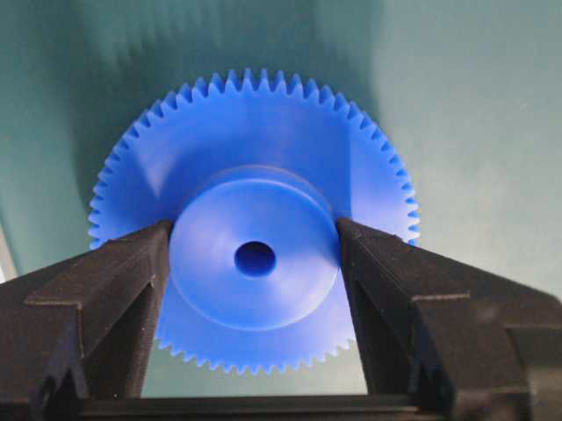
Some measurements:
Operator: The spot at column 119, row 331 or the small blue plastic toothed gear at column 255, row 262, which one's closer?
Robot: Of the two, the small blue plastic toothed gear at column 255, row 262 and the spot at column 119, row 331, the one nearest the camera is the spot at column 119, row 331.
Operator: From this vantage point, how far off is the spot at column 419, row 266, in inches?
Robot: The camera depth at the spot at column 419, row 266 is 4.5 in.
Operator: Depth estimate for the spot at column 151, row 368, please. Answer in inches.
Robot: From the viewpoint of this photo, the spot at column 151, row 368 is 8.6 in away.
Operator: Between the spot at column 327, row 59 and the spot at column 132, row 266, what's closest to the camera?
Robot: Measured from the camera, the closer of the spot at column 327, row 59 and the spot at column 132, row 266 is the spot at column 132, row 266.
Operator: What distance is the spot at column 466, row 310 from the camera at, in inches?
Robot: As far as I can tell, the spot at column 466, row 310 is 3.7 in from the camera.
